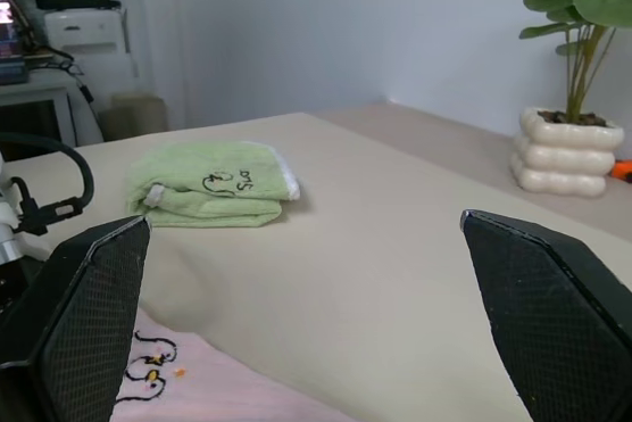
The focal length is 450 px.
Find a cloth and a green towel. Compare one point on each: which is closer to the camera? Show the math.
Cloth: at (196, 415), depth ≈ 23.1 cm
Green towel: at (204, 184), depth ≈ 43.5 cm
Compare the depths: 23.1 < 43.5
Closer to the camera: cloth
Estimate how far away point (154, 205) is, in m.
0.427
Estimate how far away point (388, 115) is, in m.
0.799
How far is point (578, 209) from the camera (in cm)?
47.1
